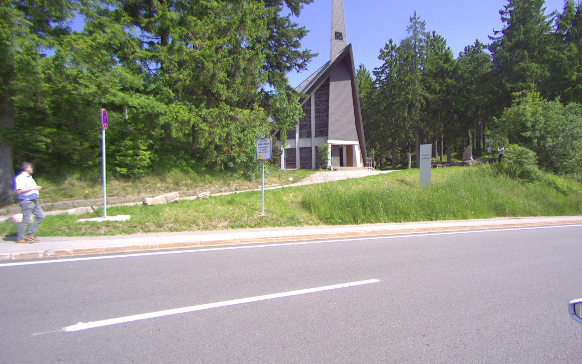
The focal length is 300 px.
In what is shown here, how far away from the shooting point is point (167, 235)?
25.1 feet

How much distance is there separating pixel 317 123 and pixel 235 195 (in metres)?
24.4

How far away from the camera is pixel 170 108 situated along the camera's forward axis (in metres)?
14.0

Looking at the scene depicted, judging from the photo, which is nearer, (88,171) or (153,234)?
(153,234)

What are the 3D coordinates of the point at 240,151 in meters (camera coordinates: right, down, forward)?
(-3.12, -1.85, 17.78)

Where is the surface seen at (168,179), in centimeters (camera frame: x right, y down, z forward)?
(-642, -26, 1536)

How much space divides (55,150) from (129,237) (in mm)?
11826

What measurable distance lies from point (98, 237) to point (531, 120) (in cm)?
2918

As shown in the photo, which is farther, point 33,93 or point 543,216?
point 543,216

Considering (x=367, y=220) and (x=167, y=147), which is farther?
(x=167, y=147)

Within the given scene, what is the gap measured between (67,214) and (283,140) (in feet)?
94.1

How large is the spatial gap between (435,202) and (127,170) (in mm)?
14924

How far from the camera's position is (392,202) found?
44.7ft

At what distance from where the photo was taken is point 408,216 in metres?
13.5

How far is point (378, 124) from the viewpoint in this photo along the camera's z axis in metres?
49.2

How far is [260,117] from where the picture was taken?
68.7 feet

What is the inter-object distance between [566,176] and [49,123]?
3662 cm

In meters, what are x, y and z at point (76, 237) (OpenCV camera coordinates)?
(-5.44, 1.28, 7.50)

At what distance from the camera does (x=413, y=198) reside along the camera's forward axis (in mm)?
14284

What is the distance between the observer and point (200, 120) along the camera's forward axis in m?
15.4

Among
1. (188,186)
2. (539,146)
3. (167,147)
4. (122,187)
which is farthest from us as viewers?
(539,146)

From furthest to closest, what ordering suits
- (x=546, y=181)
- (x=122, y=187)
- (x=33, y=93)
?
(x=546, y=181)
(x=122, y=187)
(x=33, y=93)

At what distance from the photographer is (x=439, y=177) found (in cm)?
1743
